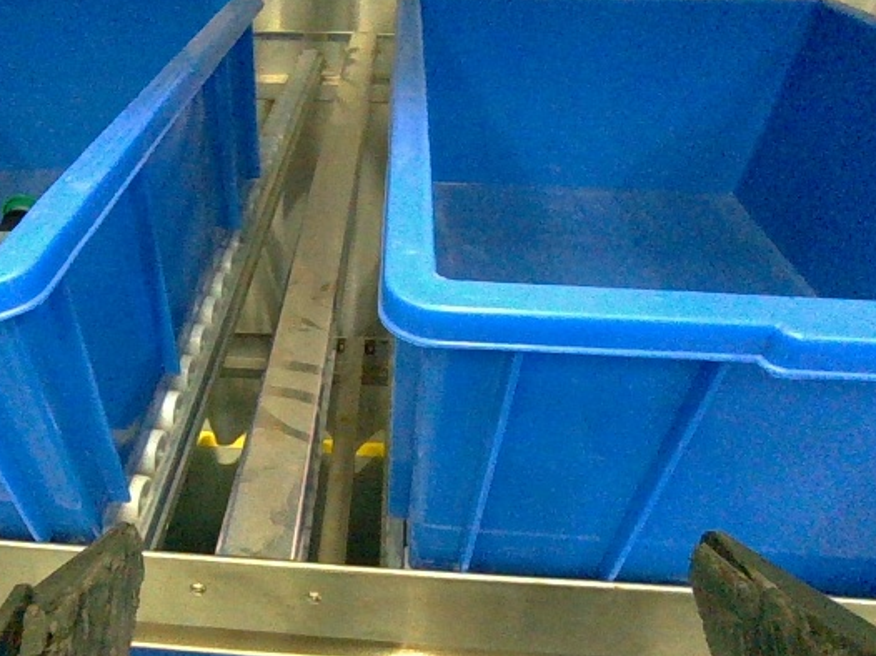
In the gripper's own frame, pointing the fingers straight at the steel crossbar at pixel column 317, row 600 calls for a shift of 23 mm to the left and 157 mm down.
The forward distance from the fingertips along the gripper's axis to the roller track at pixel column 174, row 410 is 258 mm.
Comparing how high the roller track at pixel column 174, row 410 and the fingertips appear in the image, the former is higher.
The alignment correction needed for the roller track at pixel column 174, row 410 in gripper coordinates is 111 mm to the left and 132 mm down.
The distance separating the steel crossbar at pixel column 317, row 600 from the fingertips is 209 mm.
